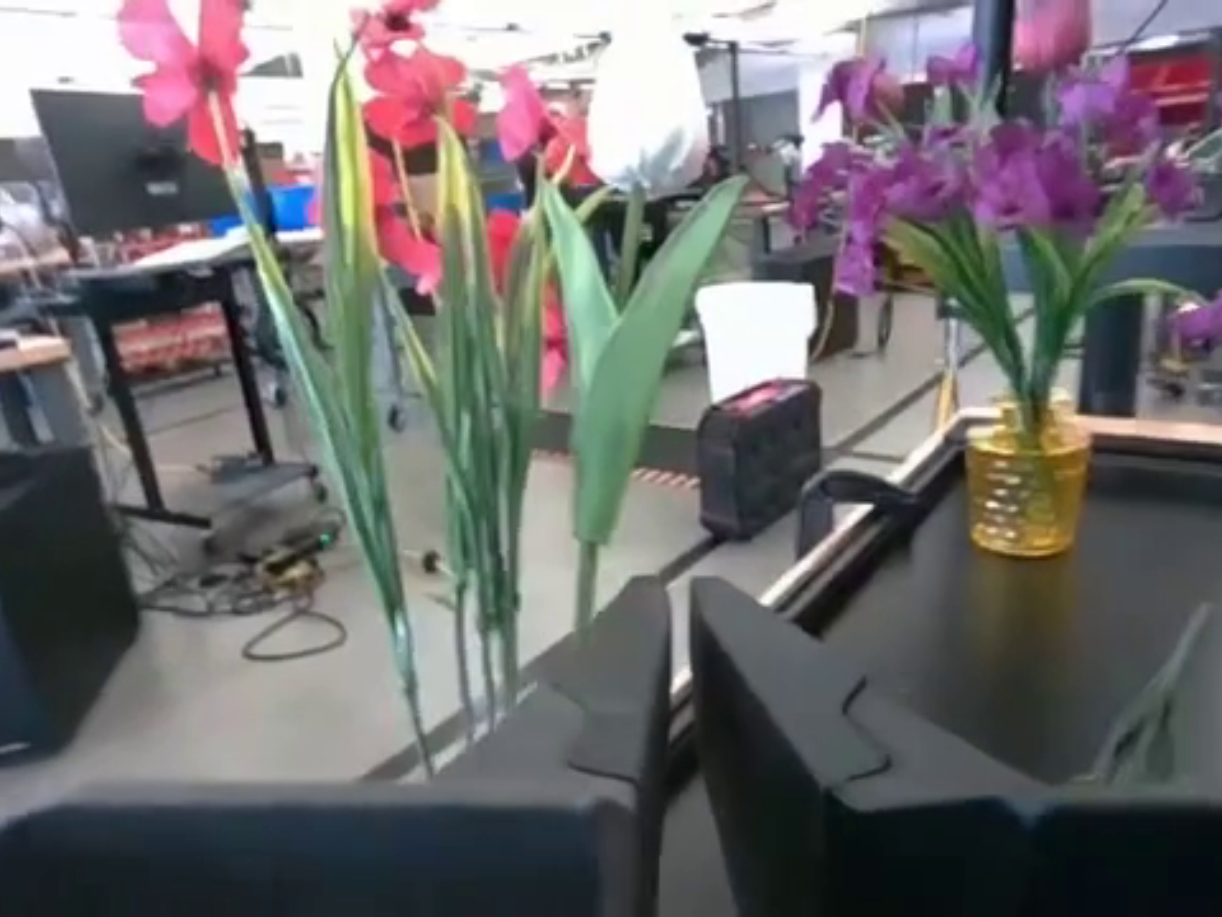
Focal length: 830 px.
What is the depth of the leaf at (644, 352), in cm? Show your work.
Physical size ≈ 1.6 cm
Opposite edges: (608, 339), (665, 361)
Size in pixels = √((665 − 608)² + (361 − 339)²) = 61 px
Depth = focal length × physical size / size in pixels = 830 × 1.6 / 61 = 21.8 cm
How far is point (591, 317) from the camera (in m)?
0.216
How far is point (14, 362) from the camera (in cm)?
207.9
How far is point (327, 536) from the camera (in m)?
2.832
